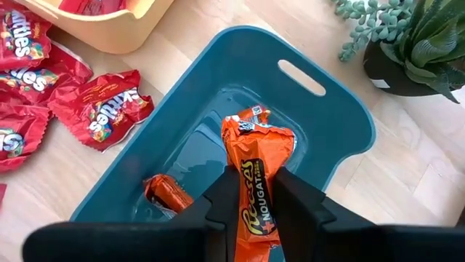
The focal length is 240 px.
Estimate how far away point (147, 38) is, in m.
0.244
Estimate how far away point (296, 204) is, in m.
0.074
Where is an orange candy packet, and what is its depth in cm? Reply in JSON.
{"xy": [259, 143], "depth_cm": 9.8}
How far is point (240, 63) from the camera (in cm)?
21.2
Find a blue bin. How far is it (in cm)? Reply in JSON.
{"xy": [235, 79], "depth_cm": 23.5}
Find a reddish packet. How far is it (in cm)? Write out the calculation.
Pixel: (99, 108)
Opposite edges: (66, 126), (137, 93)
Size in the image = √((137 - 66)² + (126 - 93)²) = 78 px
True size ≈ 6.6 cm
Depth = focal length × true size / size in the image = 240 × 6.6 / 78 = 20.3 cm
